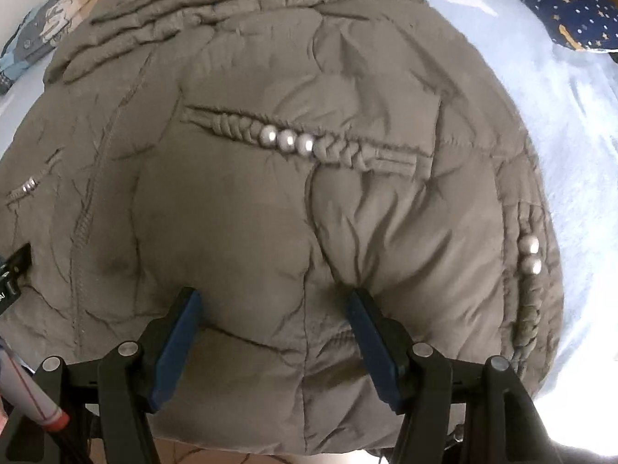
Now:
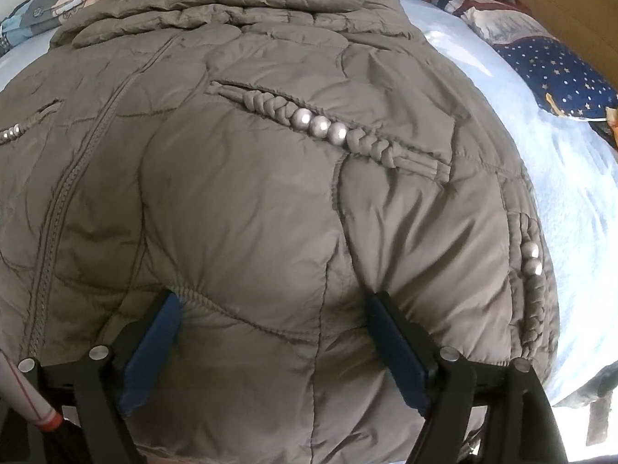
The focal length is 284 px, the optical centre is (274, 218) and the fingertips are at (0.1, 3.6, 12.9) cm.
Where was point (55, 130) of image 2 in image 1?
[63, 180]
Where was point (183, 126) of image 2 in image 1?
[163, 160]
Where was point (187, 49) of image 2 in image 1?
[164, 67]
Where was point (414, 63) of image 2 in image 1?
[394, 31]
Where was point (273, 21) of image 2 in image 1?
[245, 12]
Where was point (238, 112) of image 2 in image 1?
[210, 138]
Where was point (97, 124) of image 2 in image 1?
[95, 170]
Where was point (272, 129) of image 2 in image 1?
[242, 149]
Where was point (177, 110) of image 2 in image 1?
[156, 146]
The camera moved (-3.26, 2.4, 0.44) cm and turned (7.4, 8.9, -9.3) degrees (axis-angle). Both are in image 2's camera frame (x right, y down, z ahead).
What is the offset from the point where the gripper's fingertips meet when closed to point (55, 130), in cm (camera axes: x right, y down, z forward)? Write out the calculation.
Same point in image 1: (63, 180)
Lens distortion: large, but it mostly cancels out here
Corrected for the turn = (63, 180) rotated by (-7.4, -8.9, 9.3) degrees = (-2, 173)
Parallax in x = -2 − 55 = -57 px
Pixels from centre = -2 − 274 = -276 px
Depth = (focal length × move right − pixels from centre × move ahead) ÷ parallax = (284 × (-3.26) − (-276) × 0.44) ÷ (-57) = (-925.84 − (-121.44)) ÷ (-57) = -804.4 ÷ (-57) = 14.1 cm
Right of the camera ≈ -14.6 cm
Down from the camera ≈ -5.9 cm
Offset = (right, down, depth) − fingertips = (-14.6, -5.9, 14.1) − (0.1, 3.6, 12.9) = (-14.7, -9.5, 1.2) cm
Would closing now pinch that exact spot? no
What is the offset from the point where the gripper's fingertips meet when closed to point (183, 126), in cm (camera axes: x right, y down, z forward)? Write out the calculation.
Same point in image 1: (163, 160)
Lens distortion: small
Corrected for the turn = (163, 160) rotated by (-7.4, -8.9, 9.3) degrees = (121, 173)
Parallax in x = 121 − 183 = -62 px
Pixels from centre = 121 − 274 = -153 px
Depth = (focal length × move right − pixels from centre × move ahead) ÷ parallax = (284 × (-3.26) − (-153) × 0.44) ÷ (-62) = (-925.84 − (-67.32)) ÷ (-62) = -858.52 ÷ (-62) = 13.8 cm
Right of the camera ≈ -4.8 cm
Down from the camera ≈ -4.9 cm
Offset = (right, down, depth) − fingertips = (-4.8, -4.9, 13.8) − (0.1, 3.6, 12.9) = (-4.9, -8.5, 0.9) cm
Would closing now pinch that exact spot? no
